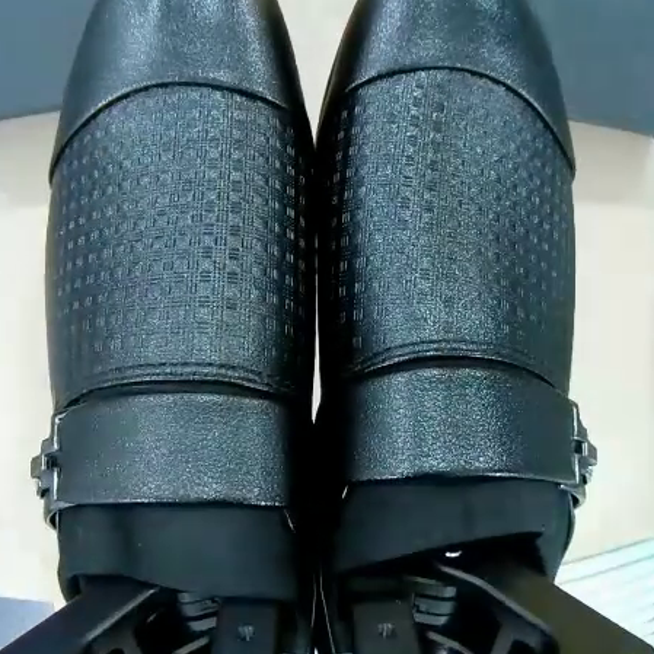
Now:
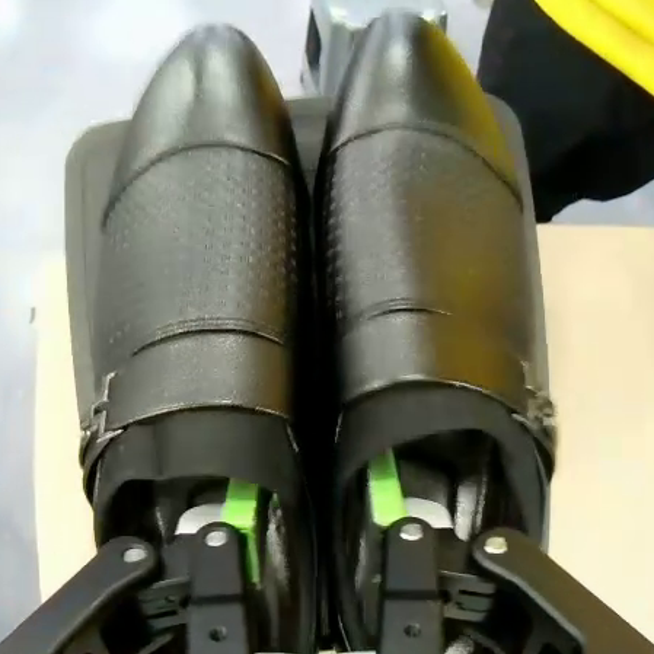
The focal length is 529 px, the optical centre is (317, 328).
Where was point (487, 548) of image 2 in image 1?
on the gripper
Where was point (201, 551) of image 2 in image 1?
on the gripper
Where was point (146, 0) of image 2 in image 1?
out of view
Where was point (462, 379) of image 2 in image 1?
moved
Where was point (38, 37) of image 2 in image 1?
out of view
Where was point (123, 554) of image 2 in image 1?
on the gripper
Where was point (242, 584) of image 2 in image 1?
on the gripper
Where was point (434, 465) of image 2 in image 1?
moved
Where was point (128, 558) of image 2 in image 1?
on the gripper
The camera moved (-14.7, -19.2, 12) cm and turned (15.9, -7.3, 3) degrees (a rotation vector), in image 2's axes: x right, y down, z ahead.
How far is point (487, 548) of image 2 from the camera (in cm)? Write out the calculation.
Same point in image 1: it moves with the camera, so can't triangulate
Depth by eye ≈ 9.9 cm
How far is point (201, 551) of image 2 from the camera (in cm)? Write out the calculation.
Same point in image 1: it moves with the camera, so can't triangulate
Depth by eye ≈ 9.8 cm
